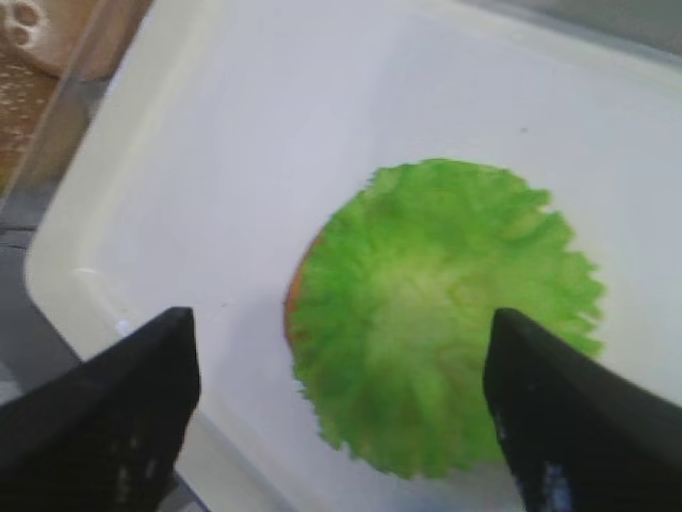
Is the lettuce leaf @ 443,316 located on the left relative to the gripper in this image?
No.

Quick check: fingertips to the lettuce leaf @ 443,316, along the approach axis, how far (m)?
The lettuce leaf @ 443,316 is 0.061 m ahead.

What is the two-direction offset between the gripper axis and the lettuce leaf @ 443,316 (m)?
Shift 0.037 m right and 0.027 m down.

